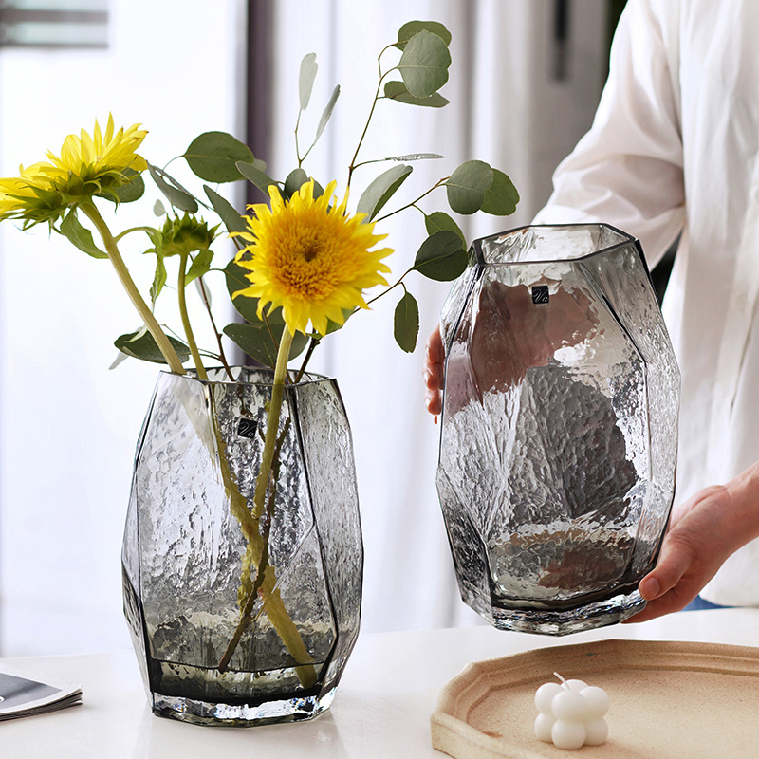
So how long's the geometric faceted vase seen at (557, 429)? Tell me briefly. 27.1 centimetres.
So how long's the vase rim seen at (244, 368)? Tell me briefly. 12.1 centimetres.
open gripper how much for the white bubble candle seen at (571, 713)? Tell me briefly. About 4.5 centimetres.
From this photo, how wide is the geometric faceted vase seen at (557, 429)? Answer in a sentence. I'd put it at 15.5 centimetres.
